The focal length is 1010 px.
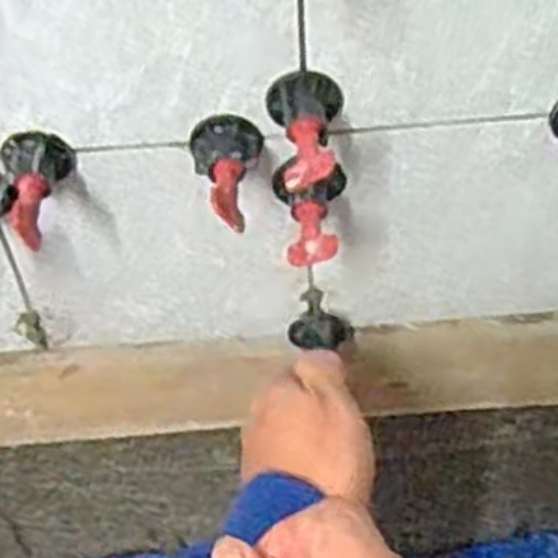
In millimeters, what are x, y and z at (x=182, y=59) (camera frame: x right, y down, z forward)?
(-40, -90, 416)

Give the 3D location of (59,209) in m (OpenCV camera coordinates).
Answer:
(-0.104, -0.033, 0.480)

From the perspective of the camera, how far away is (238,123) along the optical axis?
44.6 cm

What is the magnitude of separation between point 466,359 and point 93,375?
0.222 m

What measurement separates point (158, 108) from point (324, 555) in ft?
0.717

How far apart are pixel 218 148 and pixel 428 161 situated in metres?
0.101

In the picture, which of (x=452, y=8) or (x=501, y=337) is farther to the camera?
(x=501, y=337)

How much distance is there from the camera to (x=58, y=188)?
1.541ft

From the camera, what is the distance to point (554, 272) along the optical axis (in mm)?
544

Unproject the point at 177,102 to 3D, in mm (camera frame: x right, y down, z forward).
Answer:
(-44, -76, 435)

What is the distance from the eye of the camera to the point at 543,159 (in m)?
0.475

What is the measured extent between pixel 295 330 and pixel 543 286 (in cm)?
13.7

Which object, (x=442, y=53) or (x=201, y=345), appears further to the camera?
(x=201, y=345)

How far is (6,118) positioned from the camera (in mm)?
438

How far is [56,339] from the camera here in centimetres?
56.7

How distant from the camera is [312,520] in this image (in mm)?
312

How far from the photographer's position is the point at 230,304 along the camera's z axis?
550mm

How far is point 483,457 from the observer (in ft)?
2.443

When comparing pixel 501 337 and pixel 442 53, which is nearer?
pixel 442 53

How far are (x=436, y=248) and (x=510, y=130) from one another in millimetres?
85

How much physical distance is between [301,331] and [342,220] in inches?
3.40
